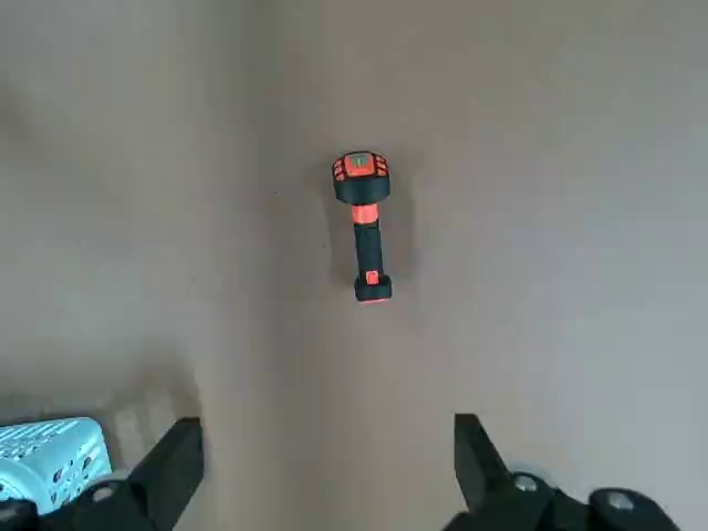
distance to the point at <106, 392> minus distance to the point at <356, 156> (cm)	9.2
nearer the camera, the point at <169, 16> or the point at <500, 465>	point at <500, 465>
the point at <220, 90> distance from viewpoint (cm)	57.0
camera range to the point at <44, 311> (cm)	61.7
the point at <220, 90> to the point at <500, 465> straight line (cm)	58.7
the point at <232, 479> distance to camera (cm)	65.7
